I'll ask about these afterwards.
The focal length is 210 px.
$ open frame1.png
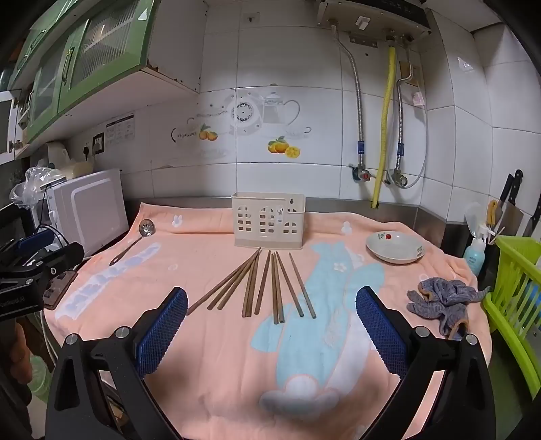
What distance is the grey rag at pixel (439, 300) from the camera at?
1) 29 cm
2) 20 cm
1
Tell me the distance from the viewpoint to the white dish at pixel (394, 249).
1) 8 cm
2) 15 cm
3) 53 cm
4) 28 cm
3
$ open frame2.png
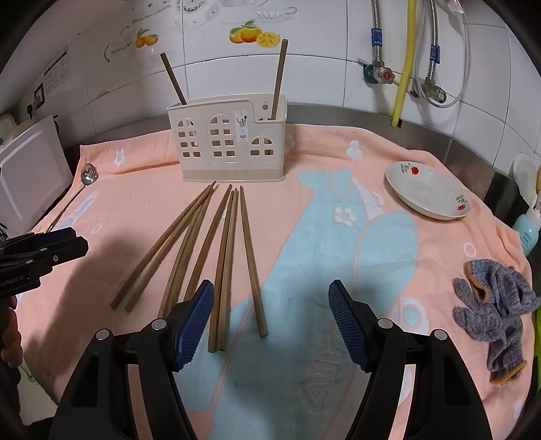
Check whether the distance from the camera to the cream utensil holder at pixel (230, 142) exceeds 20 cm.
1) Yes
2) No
1
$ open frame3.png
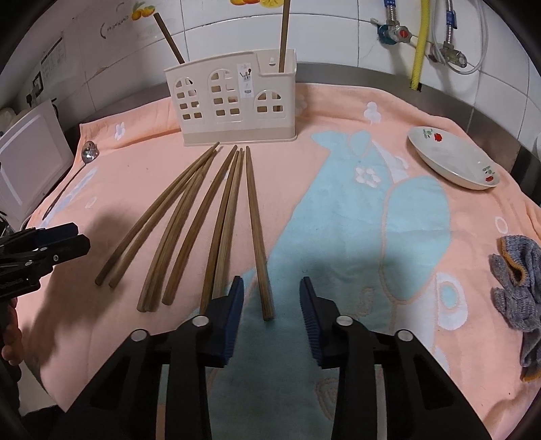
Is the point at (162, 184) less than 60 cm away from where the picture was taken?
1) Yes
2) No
1
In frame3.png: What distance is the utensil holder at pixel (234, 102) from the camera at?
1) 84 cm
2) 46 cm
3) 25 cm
3
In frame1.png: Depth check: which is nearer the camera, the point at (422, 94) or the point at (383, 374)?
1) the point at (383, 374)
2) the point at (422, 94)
1
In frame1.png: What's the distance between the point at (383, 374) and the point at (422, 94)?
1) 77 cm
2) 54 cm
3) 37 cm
1
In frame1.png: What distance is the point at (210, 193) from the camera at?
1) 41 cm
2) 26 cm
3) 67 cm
3
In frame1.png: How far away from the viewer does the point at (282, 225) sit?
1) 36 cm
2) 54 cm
2
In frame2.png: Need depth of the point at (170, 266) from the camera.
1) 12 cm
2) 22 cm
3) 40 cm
2
